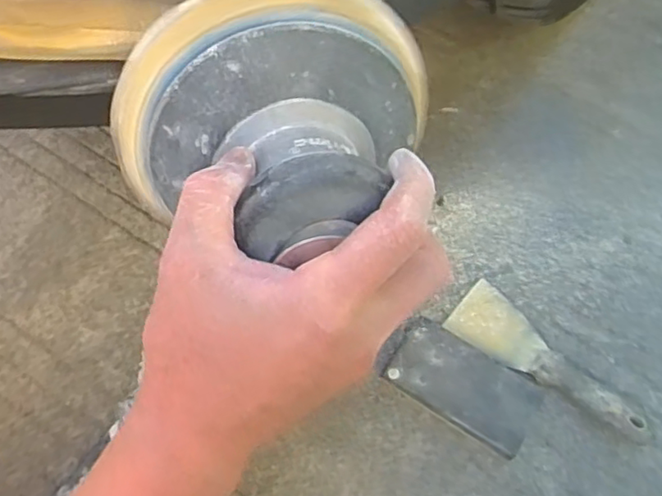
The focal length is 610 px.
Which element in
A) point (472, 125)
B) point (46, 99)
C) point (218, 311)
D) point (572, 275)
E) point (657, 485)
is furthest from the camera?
point (472, 125)

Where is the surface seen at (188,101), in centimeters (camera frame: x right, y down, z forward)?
(-5.8, -6.0, 25.0)

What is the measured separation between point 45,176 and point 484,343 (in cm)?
47.9

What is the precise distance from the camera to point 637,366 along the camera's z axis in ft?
1.893

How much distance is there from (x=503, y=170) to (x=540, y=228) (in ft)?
0.246

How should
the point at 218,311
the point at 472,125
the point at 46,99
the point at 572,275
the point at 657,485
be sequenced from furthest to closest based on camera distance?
1. the point at 472,125
2. the point at 572,275
3. the point at 657,485
4. the point at 46,99
5. the point at 218,311

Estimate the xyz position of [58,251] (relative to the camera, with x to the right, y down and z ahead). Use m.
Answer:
(-0.271, 0.003, 0.608)

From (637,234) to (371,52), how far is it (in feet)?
1.594

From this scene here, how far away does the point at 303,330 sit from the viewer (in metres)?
0.211

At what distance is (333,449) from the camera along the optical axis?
0.540 meters

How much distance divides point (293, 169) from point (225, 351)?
0.069 m

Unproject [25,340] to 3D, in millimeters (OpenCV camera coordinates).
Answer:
(-285, 86, 570)

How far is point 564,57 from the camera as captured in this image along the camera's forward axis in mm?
731

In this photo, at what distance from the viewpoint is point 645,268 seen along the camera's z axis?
0.621 metres

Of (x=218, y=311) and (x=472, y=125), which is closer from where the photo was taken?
(x=218, y=311)

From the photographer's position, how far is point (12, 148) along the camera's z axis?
2.137ft

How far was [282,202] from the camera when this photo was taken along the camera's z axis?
0.222 meters

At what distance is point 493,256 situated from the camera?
0.622m

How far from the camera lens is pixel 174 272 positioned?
21.7 centimetres

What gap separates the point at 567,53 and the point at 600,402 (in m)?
0.419

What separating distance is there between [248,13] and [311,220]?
0.088 metres

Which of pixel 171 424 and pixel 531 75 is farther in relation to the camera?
pixel 531 75

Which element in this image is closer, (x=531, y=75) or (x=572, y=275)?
(x=572, y=275)
